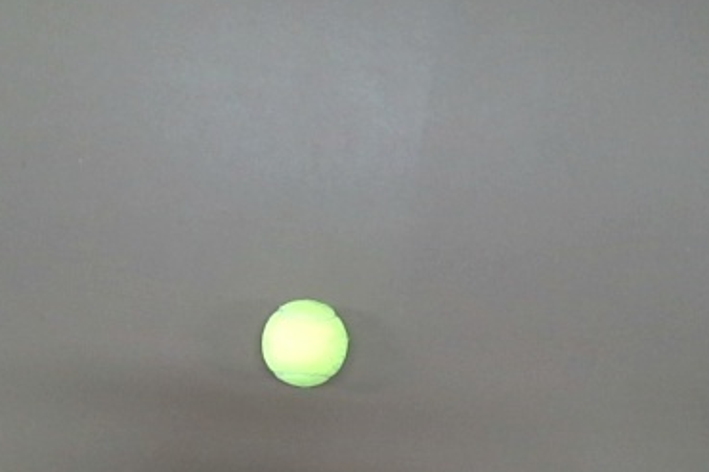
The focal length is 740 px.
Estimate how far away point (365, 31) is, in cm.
57.5
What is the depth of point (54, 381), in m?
0.607
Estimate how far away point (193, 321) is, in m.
0.600
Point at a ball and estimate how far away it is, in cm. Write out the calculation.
Location: (306, 343)
Endpoints: (260, 343), (348, 343)
Span in the image = 348 − 260 = 88 px
True span ≈ 6.6 cm
Depth = focal length × true span ÷ span in the image = 740 × 6.6 ÷ 88 = 55.5 cm
